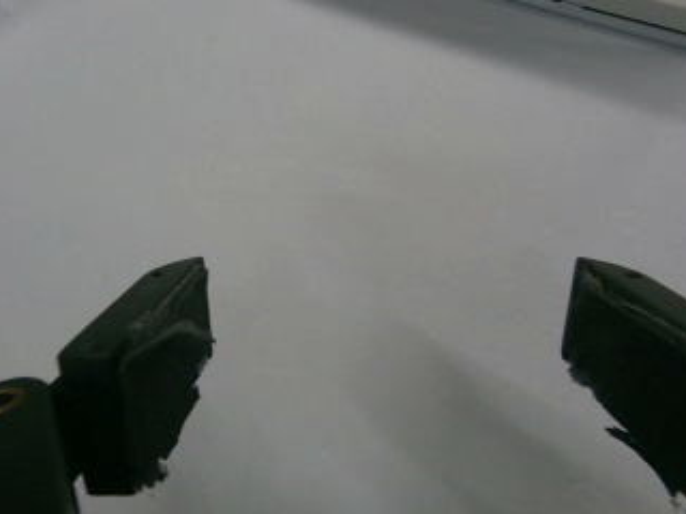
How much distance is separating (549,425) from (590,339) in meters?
0.051

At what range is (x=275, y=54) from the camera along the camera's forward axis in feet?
0.739

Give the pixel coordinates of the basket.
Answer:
(644, 18)

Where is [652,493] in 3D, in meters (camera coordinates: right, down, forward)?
(0.077, 0.059, 0.115)

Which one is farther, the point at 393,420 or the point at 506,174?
the point at 506,174

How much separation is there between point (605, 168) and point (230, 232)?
5.45 inches

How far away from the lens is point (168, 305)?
0.079 metres

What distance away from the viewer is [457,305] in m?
0.148

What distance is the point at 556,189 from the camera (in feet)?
0.540

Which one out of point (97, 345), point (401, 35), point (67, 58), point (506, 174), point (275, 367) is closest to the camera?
point (97, 345)

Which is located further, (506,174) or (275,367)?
(506,174)

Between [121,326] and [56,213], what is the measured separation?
148 millimetres

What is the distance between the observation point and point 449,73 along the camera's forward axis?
0.202 m

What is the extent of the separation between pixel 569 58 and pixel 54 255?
22.4 cm

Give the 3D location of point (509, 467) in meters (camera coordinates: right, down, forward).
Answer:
(0.044, 0.056, 0.122)

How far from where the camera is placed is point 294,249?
16.7 centimetres

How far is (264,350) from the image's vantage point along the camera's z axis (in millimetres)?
148

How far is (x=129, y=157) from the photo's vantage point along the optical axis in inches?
7.93
